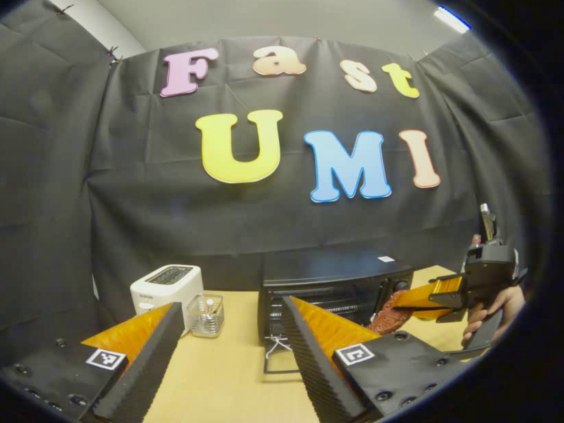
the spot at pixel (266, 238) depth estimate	818 millimetres.
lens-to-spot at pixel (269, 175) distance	824 millimetres.
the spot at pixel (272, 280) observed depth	431 millimetres.
